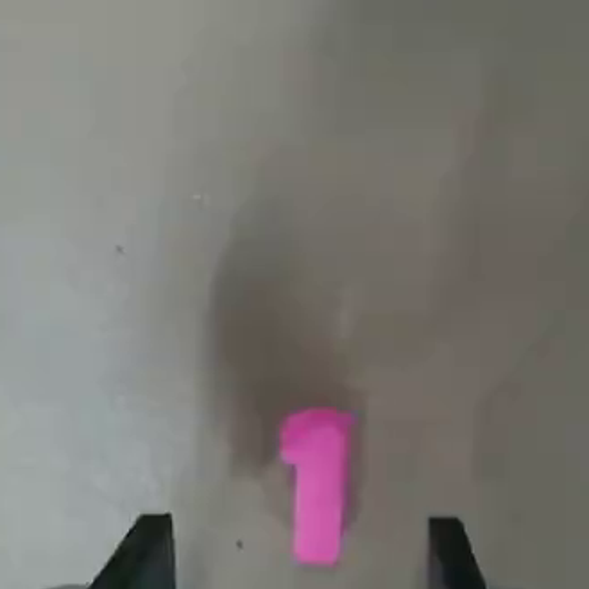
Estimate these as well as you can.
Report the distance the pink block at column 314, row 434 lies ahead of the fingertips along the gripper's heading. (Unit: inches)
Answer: 0.6 in
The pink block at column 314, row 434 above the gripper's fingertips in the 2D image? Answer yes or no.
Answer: yes
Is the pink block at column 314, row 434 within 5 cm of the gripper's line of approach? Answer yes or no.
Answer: yes
